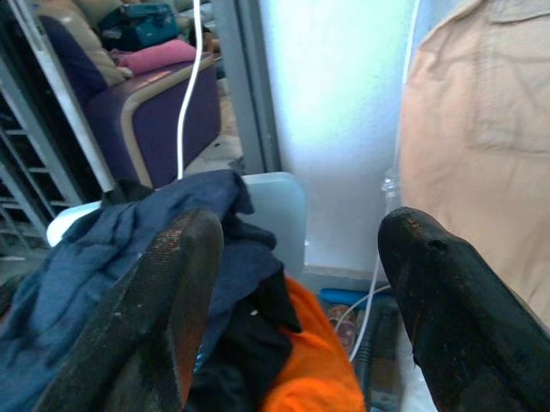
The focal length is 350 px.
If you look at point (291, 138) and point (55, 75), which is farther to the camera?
point (55, 75)

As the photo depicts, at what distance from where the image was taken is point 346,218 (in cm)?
91.8

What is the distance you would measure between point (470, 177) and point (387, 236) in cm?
14.0

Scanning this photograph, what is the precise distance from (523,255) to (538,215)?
0.027 m

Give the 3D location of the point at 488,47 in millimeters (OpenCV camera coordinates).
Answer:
(117, -88, 193)

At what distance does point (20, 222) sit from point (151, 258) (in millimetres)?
1522

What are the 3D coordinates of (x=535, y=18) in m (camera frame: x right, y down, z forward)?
(0.133, -0.096, 0.179)

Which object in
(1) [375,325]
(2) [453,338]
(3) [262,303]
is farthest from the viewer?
(1) [375,325]

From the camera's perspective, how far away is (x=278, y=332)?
0.843 feet

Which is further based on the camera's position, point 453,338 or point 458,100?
point 458,100

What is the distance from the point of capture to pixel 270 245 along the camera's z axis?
33.3cm

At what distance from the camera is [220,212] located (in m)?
0.269

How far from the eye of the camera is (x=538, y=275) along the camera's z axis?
0.681ft

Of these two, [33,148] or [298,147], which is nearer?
[298,147]

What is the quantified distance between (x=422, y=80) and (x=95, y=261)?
10.89 inches

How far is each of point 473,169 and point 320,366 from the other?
17.7cm

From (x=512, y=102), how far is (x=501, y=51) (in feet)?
0.097

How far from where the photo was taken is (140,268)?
0.221ft

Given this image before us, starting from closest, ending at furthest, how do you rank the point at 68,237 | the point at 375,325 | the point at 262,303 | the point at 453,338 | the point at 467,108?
the point at 453,338
the point at 467,108
the point at 262,303
the point at 68,237
the point at 375,325

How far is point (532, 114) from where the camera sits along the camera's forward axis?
17.8 cm

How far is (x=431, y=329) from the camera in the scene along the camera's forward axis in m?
0.074

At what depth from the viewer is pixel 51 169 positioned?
3.534 feet

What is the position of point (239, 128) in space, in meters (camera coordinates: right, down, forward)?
(-0.089, -0.174, 0.796)
